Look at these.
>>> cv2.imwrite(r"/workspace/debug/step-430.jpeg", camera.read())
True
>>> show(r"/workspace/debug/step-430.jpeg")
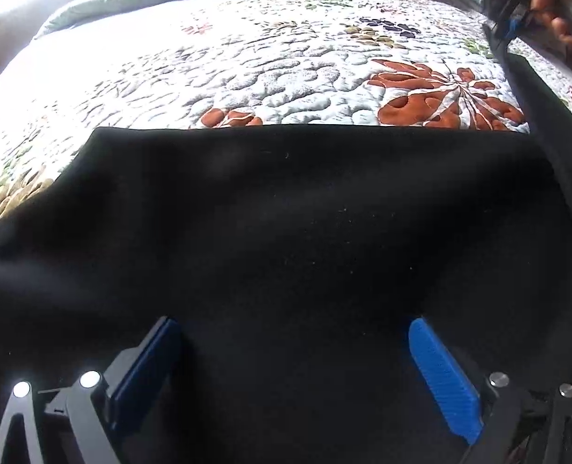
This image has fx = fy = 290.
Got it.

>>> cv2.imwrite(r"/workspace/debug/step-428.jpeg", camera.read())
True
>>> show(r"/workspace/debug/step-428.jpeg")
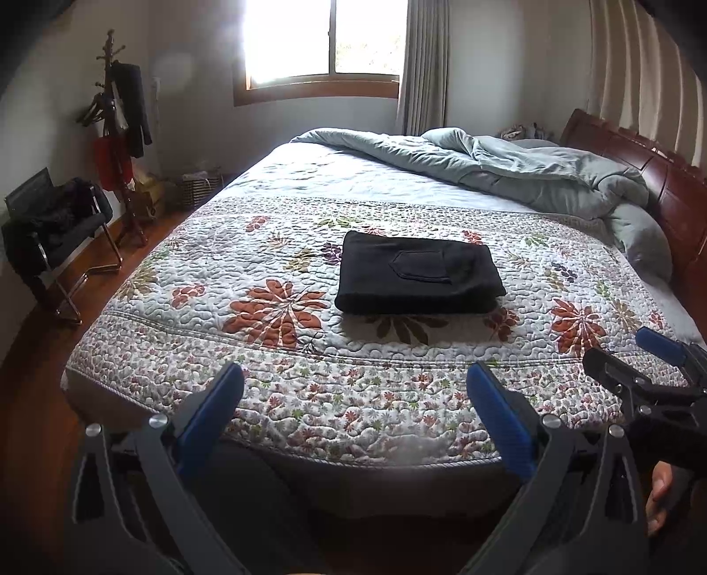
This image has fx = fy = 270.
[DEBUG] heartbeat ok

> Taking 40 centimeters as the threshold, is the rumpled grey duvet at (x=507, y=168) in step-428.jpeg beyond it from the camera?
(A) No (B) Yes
B
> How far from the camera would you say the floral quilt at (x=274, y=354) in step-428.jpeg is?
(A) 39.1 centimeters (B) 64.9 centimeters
A
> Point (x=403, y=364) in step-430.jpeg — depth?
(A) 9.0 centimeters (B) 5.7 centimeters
A
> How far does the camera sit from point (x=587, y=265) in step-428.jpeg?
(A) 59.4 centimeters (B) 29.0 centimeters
A
